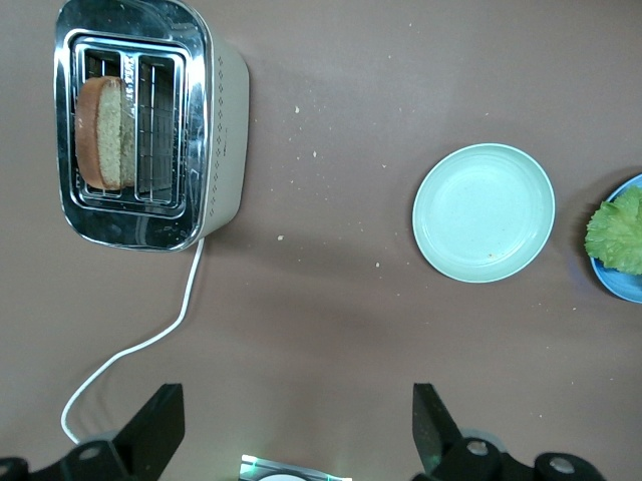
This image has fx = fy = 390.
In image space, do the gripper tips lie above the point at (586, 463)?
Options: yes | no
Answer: yes
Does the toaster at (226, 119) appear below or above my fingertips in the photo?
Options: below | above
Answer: above
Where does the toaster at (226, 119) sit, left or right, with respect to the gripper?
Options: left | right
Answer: left
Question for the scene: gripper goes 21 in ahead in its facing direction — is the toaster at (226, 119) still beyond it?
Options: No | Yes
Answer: No
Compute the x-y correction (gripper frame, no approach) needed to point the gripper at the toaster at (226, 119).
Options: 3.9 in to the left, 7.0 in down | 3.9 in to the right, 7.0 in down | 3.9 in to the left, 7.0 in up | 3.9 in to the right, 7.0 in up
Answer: 3.9 in to the left, 7.0 in up
